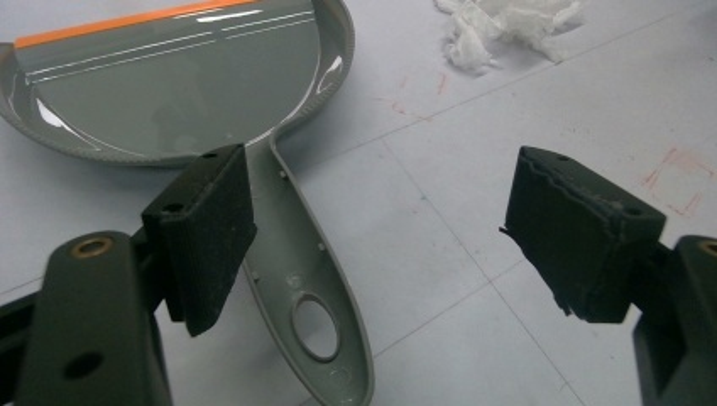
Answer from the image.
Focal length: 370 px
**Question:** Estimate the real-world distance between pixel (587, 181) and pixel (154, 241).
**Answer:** 95 mm.

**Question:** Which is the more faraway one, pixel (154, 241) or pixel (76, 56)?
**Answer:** Pixel (76, 56).

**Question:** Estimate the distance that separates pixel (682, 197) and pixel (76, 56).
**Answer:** 343 mm.

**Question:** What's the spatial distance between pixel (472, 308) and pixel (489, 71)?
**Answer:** 154 mm.

